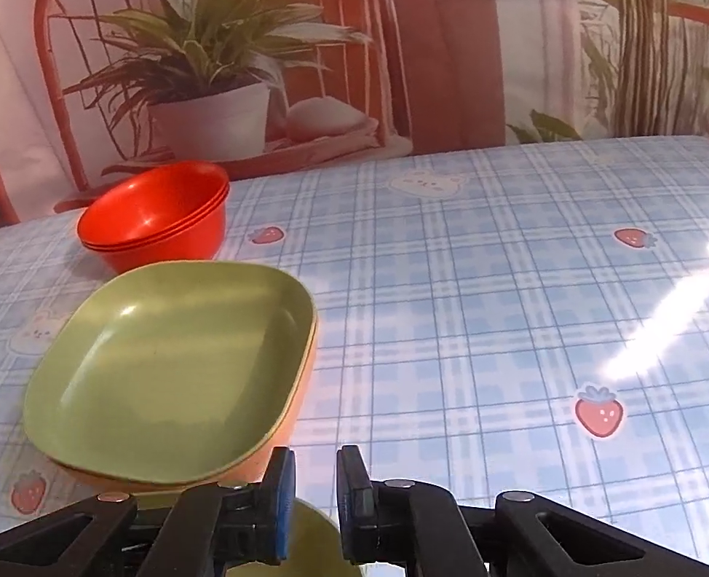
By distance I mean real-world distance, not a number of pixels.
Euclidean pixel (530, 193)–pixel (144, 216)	12.0 inches
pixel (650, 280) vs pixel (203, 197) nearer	Pixel (650, 280)
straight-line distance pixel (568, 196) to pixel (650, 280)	4.5 inches
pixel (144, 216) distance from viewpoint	16.2 inches
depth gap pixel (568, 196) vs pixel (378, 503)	11.8 inches
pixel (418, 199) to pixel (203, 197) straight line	6.6 inches
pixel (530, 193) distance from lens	16.0 inches
